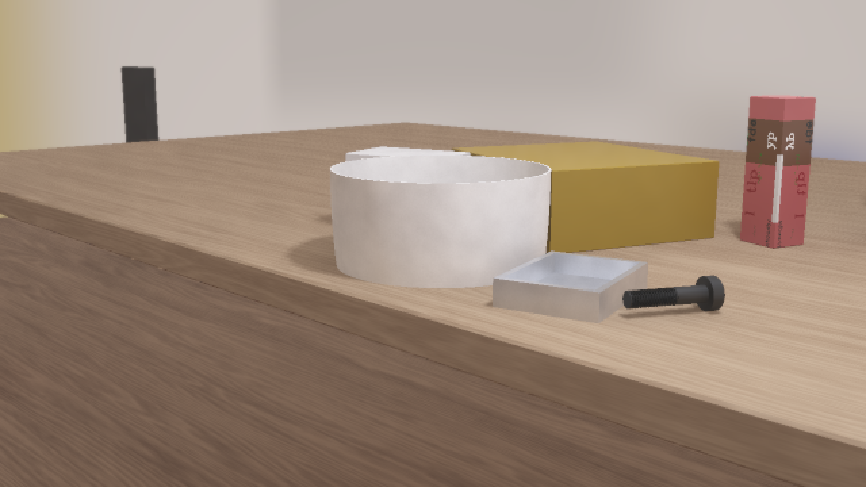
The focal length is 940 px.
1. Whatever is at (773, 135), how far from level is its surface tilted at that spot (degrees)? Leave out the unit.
90
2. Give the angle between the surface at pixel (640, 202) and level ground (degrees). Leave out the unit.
90
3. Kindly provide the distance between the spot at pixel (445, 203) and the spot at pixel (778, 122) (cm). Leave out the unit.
31.3
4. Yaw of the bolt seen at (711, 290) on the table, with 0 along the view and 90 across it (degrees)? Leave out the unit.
74
